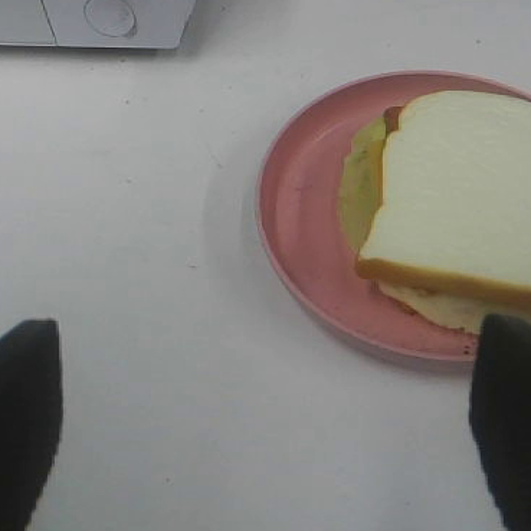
- the sandwich located at [469, 203] lateral position vs fingertips: right 4 inches
- tool tip to the sandwich located at [469, 203] along axis: 10 inches
- gripper tip distance to the pink round plate located at [287, 203]: 13 inches
